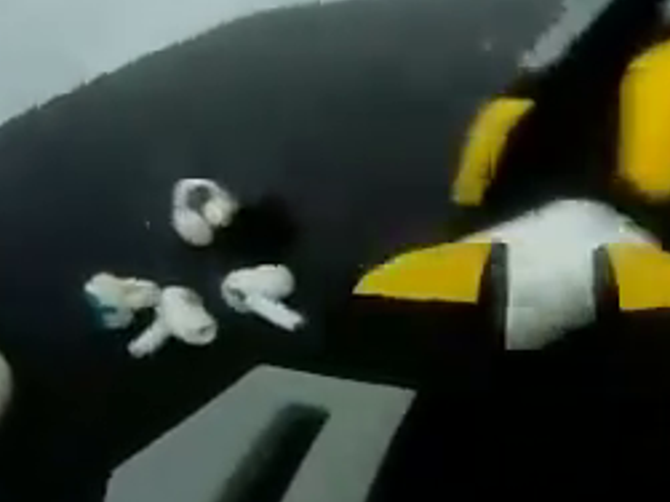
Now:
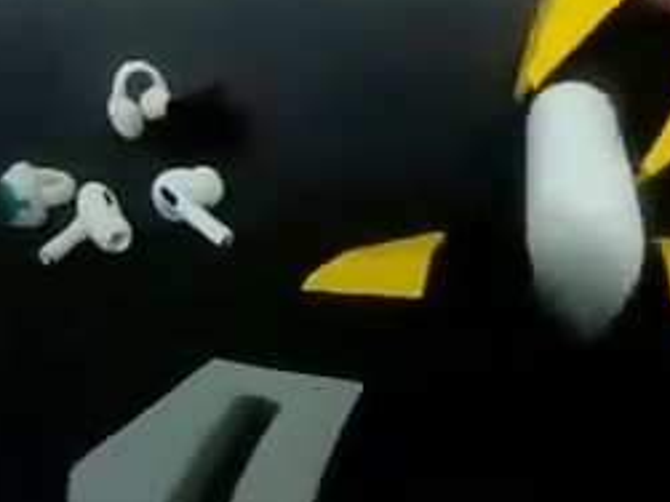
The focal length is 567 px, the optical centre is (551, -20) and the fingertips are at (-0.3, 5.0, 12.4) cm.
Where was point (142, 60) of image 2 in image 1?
[198, 177]
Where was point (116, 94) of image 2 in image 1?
[179, 209]
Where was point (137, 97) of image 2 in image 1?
[200, 209]
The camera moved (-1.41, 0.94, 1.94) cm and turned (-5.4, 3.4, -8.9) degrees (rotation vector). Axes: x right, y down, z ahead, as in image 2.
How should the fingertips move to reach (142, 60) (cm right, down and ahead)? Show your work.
Match in image 1: (198, 177)
Lens distortion: too large to triangulate
Depth by eye ≈ 22.8 cm
Right of the camera ≈ -20.5 cm
Down from the camera ≈ 4.0 cm
Offset = (right, down, depth) - fingertips = (-20.5, 4.0, 22.8) - (-0.3, 5.0, 12.4) = (-20.2, -1.0, 10.4) cm
Would closing now pinch that exact spot? no
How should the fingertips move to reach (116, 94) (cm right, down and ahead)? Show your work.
Match in image 1: (179, 209)
Lens distortion: too large to triangulate
Depth by eye ≈ 16.1 cm
Right of the camera ≈ -16.1 cm
Down from the camera ≈ 4.2 cm
Offset = (right, down, depth) - fingertips = (-16.1, 4.2, 16.1) - (-0.3, 5.0, 12.4) = (-15.8, -0.8, 3.7) cm
Would closing now pinch that exact spot? no
